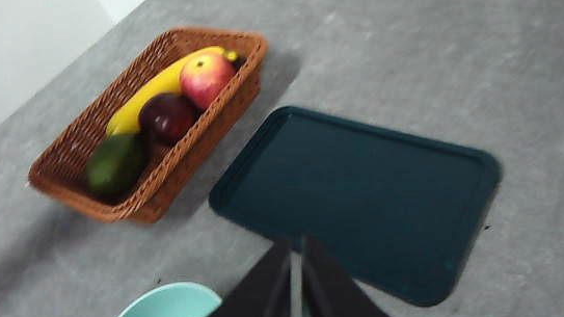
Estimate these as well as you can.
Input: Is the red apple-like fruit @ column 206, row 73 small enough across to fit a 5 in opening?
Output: Yes.
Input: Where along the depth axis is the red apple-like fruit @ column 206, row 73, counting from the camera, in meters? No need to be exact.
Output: 0.56 m.
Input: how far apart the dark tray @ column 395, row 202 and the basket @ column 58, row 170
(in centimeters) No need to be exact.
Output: 40 cm.
